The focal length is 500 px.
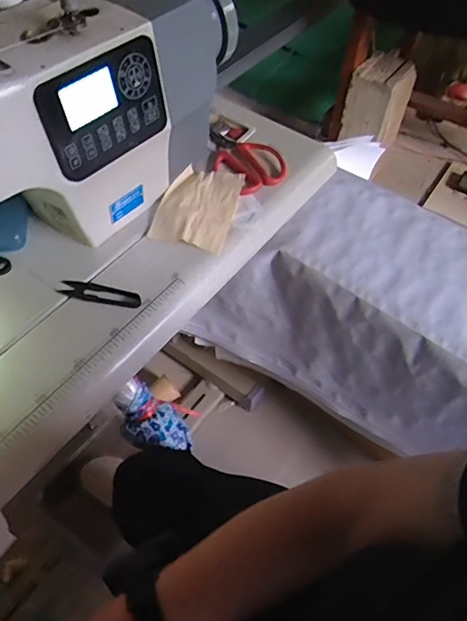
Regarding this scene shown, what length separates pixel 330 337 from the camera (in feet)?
3.090

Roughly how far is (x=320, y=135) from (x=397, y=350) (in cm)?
150.6

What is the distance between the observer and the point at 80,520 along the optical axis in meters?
1.090

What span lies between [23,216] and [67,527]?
0.751 meters

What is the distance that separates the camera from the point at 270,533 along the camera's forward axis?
0.376 metres

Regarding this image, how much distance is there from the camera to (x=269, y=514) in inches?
15.05

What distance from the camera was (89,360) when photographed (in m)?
0.534

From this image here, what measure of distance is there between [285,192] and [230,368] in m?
0.657

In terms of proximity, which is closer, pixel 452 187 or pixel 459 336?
pixel 459 336

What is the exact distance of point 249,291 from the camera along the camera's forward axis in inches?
39.42

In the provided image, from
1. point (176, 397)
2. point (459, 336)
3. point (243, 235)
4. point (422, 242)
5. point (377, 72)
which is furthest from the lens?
point (377, 72)

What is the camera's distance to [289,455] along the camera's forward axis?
4.063 ft

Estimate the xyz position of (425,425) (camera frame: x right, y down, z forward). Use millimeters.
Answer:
(345, 207, 882)

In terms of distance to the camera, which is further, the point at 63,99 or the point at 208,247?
the point at 208,247

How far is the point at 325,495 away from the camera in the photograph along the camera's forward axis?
374 millimetres

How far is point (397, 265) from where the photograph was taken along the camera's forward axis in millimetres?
910

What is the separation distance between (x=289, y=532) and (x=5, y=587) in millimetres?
942

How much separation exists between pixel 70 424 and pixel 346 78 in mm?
1511

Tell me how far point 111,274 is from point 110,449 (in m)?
0.698

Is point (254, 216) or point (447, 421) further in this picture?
point (447, 421)

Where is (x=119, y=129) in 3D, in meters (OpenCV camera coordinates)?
(-0.123, -0.196, 0.541)

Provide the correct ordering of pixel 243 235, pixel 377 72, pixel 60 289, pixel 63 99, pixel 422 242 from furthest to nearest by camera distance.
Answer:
pixel 377 72 > pixel 422 242 > pixel 243 235 > pixel 60 289 > pixel 63 99

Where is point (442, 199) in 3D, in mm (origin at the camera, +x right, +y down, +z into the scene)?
(733, -389, 1730)
